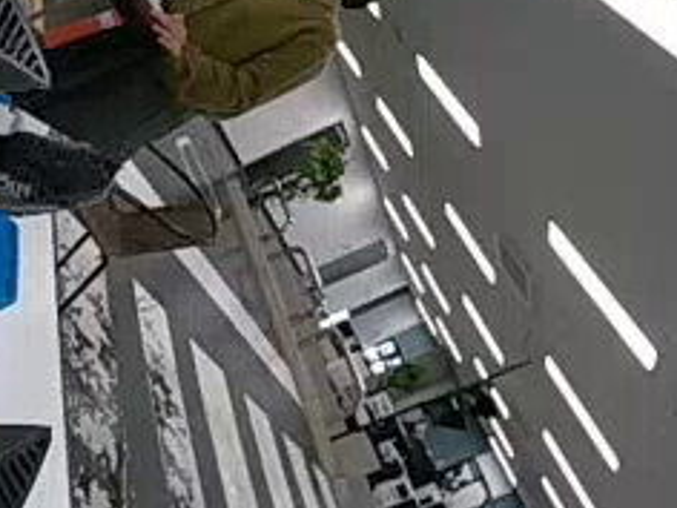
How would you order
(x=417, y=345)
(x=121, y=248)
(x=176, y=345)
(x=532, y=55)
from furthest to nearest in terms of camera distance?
1. (x=417, y=345)
2. (x=532, y=55)
3. (x=176, y=345)
4. (x=121, y=248)

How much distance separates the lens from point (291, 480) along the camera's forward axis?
484.0cm

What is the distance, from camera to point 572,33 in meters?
3.533

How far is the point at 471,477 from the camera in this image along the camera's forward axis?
1079.8 centimetres

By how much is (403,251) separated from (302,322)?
5.789ft

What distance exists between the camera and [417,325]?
29.363 ft

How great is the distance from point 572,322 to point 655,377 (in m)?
1.174

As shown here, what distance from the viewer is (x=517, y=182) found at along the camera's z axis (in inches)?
209.91

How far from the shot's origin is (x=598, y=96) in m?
3.547

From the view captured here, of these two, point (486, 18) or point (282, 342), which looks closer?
point (486, 18)

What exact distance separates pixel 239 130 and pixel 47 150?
336.90 inches

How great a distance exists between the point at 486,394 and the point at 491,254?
5.060 feet

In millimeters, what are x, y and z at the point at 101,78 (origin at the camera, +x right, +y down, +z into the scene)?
(-599, -443, 1515)

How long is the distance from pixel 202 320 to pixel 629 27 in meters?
3.111

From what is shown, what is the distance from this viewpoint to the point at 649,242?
145.84 inches

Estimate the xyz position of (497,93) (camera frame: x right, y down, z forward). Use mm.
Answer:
(1192, -1225, 4876)

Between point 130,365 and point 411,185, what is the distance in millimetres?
5749

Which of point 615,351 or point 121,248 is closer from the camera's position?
point 121,248

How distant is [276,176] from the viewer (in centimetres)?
860.2

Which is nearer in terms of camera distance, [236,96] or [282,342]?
[236,96]

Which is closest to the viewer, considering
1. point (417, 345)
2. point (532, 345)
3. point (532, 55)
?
point (532, 55)

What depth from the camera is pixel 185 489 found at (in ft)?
9.228

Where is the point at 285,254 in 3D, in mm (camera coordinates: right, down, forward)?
(-745, -2, 8472)
